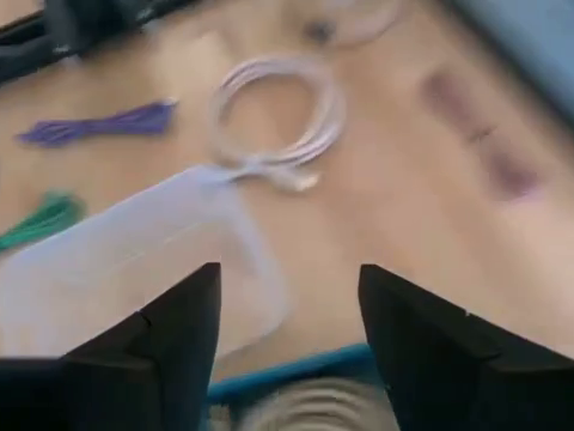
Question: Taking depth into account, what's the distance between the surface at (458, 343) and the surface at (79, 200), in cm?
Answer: 40.9 cm

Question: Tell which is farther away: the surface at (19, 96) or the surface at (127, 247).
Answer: the surface at (19, 96)

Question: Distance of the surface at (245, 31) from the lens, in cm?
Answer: 46.5 cm

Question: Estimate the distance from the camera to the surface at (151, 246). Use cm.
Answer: 37.0 cm

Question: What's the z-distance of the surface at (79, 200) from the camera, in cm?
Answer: 39.1 cm

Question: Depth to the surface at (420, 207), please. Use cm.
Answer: 37.3 cm

